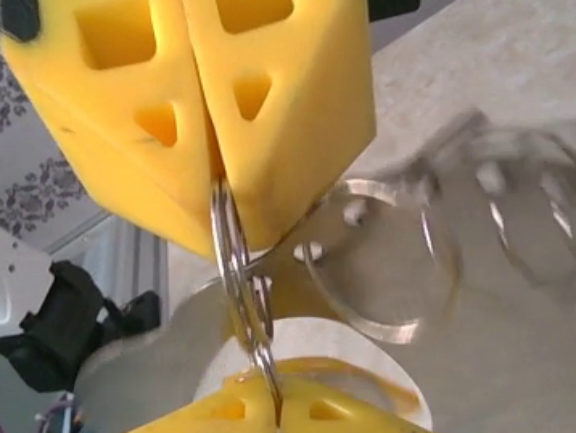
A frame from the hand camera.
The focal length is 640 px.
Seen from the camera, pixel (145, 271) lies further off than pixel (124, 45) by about 61.0 centimetres.
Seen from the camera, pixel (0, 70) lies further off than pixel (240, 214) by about 63.0 centimetres.
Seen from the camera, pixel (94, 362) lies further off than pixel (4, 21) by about 46.4 centimetres.
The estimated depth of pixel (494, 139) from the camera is 52.3 centimetres.
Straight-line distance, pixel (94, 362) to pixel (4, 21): 50.5 centimetres.
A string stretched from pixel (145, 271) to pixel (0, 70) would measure 28.7 centimetres.
